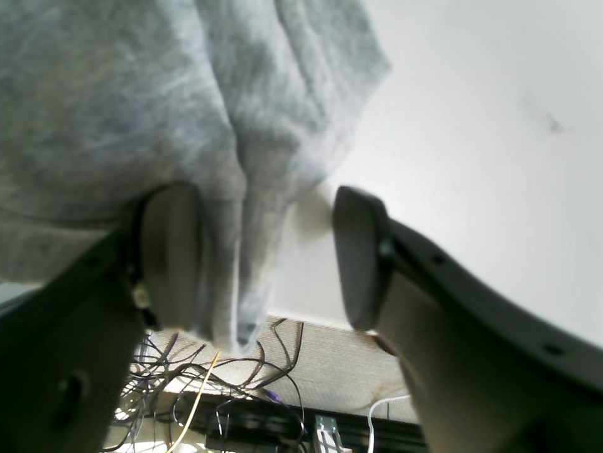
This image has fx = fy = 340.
estimated depth of the spot at pixel (602, 198): 6.2 inches
foreground pick, the spot at pixel (429, 184) vs the spot at pixel (176, 70): the spot at pixel (176, 70)
lens-to-spot at pixel (433, 145) distance: 5.7 inches
